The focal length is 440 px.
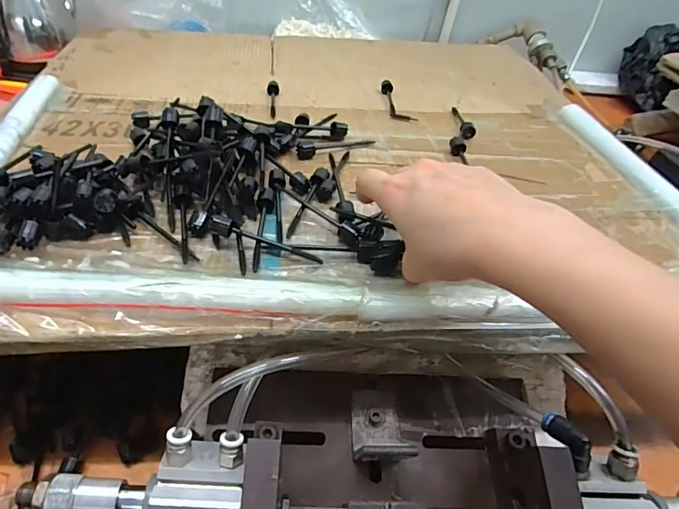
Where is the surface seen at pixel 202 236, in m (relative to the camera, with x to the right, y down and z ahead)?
(-0.107, -0.014, 0.332)

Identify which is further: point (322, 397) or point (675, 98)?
point (675, 98)

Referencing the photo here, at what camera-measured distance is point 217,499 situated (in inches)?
9.46

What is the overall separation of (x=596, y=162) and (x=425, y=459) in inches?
14.16

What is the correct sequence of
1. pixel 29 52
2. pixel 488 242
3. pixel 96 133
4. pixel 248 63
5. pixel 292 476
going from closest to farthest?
pixel 488 242 < pixel 292 476 < pixel 96 133 < pixel 248 63 < pixel 29 52

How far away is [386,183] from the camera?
272 mm

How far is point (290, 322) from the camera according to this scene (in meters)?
0.277

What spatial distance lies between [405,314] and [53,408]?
30.0cm

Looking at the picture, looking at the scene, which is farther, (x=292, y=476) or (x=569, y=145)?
(x=569, y=145)

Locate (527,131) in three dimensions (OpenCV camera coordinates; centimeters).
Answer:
(21.9, -14.5, 52.7)

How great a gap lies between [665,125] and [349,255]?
818 millimetres

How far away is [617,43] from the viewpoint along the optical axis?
100.6 cm

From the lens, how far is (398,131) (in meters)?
0.496

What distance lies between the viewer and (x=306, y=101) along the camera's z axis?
1.759 ft

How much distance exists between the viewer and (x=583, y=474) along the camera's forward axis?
0.277 meters

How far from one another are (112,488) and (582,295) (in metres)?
0.281

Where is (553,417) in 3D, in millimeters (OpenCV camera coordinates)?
(138, 106, 291)

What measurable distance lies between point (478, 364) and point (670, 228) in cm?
21.0

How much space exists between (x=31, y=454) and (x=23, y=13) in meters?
0.780

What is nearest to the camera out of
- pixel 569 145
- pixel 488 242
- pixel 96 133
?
pixel 488 242

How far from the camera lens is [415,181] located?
0.257 metres

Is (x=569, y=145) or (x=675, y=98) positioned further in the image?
(x=675, y=98)

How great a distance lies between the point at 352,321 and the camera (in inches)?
11.10
